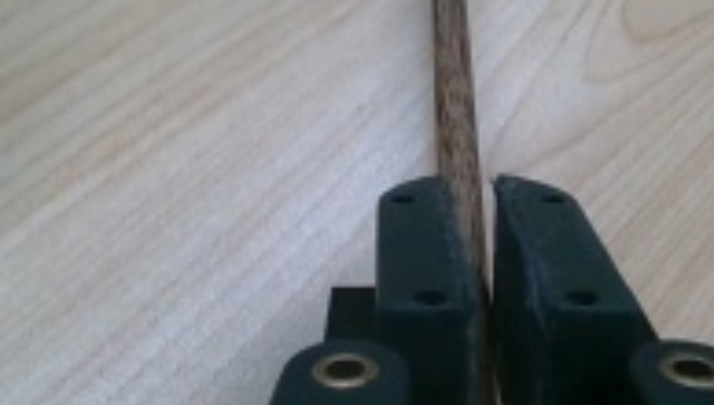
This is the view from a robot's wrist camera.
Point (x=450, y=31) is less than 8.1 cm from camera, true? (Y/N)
N
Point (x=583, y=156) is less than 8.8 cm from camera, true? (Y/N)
N
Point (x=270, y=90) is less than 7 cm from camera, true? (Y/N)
N
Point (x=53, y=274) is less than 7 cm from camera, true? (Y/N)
N
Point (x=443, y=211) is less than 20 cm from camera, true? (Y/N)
Y
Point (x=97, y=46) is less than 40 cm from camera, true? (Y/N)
Y
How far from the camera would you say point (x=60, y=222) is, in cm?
13.8
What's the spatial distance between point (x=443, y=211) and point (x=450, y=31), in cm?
6.9
